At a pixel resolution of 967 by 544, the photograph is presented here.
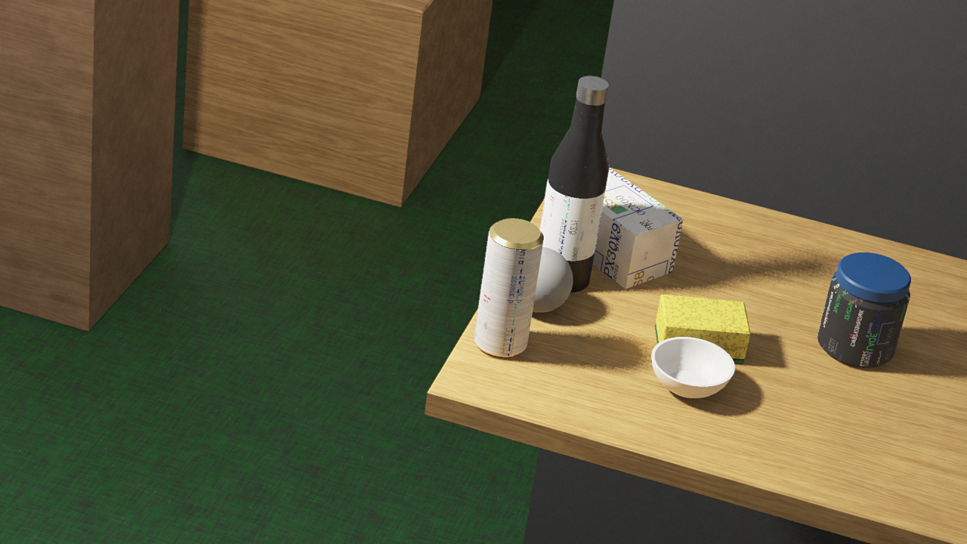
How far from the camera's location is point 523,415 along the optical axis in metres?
1.967

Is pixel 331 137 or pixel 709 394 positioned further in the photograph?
pixel 331 137

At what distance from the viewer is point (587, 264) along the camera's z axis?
214.6 cm

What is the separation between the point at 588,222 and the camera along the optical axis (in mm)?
2113

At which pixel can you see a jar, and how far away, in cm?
[865, 310], 205.9 cm

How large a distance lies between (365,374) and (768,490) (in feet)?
5.754

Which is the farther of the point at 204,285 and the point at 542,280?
the point at 204,285

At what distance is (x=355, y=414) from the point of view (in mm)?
3509

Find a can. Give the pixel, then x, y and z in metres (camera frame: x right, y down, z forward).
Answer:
[508, 287], at (0.024, 0.015, 1.994)

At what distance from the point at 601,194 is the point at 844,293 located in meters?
0.263

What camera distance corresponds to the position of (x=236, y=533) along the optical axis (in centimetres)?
321.8

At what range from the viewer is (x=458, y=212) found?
4.098 m

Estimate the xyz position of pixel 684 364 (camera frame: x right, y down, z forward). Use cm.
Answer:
(20.0, 9.2, 205.8)

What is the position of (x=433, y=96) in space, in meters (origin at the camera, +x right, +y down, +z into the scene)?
(-0.099, -0.347, 4.097)

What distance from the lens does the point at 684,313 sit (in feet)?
6.808

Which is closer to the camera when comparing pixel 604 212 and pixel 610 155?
pixel 604 212

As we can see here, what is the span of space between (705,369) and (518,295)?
20.7 cm

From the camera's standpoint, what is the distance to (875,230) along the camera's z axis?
251.6cm

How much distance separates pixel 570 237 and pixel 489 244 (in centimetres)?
15.3
